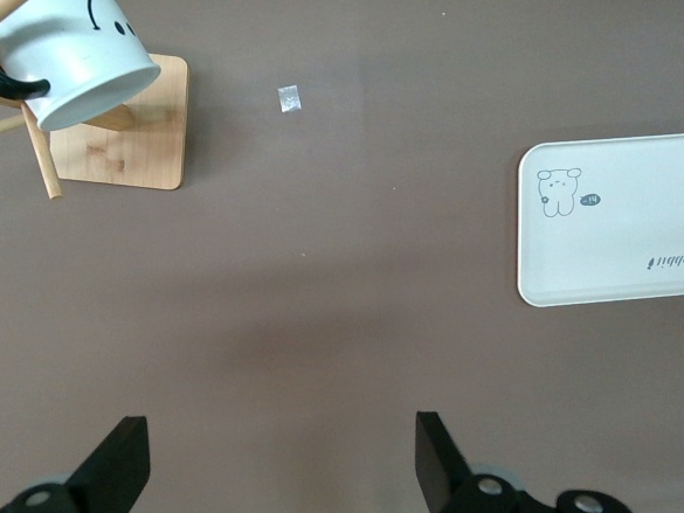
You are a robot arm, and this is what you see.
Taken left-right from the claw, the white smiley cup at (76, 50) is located 139 mm left.
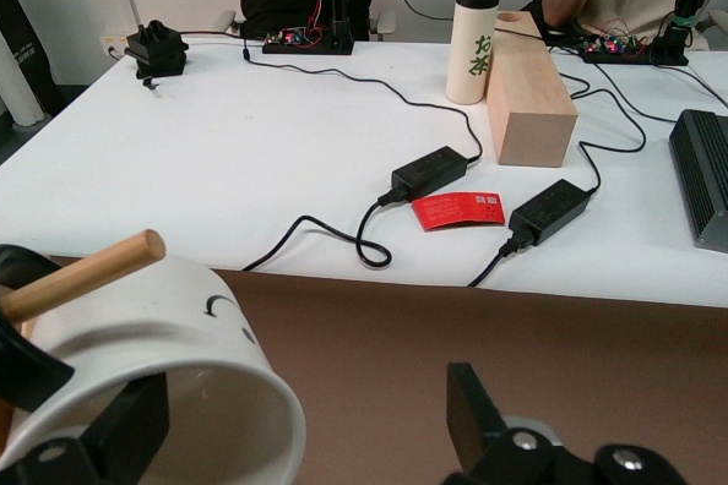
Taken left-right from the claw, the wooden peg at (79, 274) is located 65 mm left.
